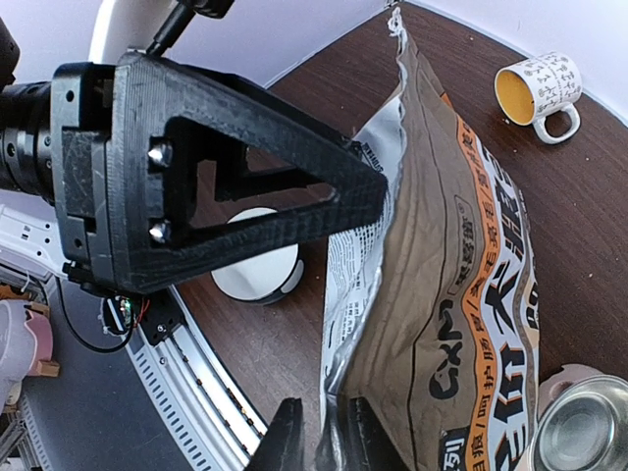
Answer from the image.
Question: distance from camera to the surface at [86, 123]?
[1] 7.6 cm [2] 23.6 cm [3] 13.4 cm
Answer: 1

Question: Would the surface at [546, 179] be more than 20 cm from the camera in this shot?
[1] No [2] Yes
Answer: 2

Question: Next, the distance between the surface at [58, 107] and the surface at [365, 107].
[1] 75.0 cm [2] 47.6 cm [3] 118.2 cm
Answer: 2

Question: Compared with the surface at [58, 107], is the surface at [252, 415] farther from the camera?
[1] No [2] Yes
Answer: 2

